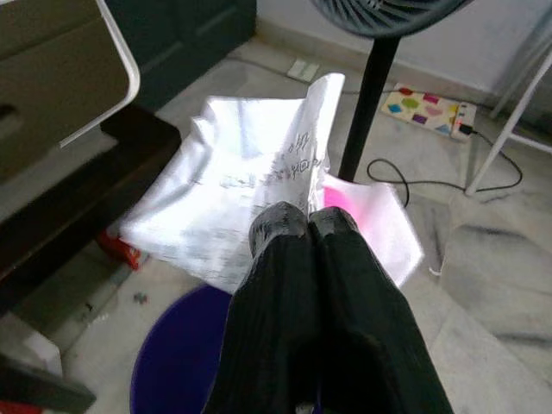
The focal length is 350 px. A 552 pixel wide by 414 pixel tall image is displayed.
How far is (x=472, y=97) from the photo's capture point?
1.155 m

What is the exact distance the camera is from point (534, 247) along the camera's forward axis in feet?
2.849

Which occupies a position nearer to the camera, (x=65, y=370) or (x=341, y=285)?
(x=341, y=285)

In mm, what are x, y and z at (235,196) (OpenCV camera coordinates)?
(-16, -4, 139)

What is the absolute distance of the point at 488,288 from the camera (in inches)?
31.86

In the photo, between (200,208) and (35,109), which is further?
(35,109)

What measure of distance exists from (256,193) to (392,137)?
1027mm

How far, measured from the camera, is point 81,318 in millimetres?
772

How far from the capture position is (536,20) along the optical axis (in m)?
0.949

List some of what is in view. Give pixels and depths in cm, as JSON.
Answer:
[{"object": "crumpled white paper", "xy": [234, 199], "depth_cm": 13.9}]

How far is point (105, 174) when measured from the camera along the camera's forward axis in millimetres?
422

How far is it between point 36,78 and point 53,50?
0.027 metres

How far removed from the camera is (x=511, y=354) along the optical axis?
724 millimetres

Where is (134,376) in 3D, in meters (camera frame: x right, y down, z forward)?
(-0.155, 0.188, 0.390)

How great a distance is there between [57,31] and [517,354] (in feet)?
3.014

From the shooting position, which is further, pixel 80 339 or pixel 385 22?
pixel 80 339

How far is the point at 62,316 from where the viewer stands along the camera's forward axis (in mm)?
774

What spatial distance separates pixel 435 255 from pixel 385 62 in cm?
51.4
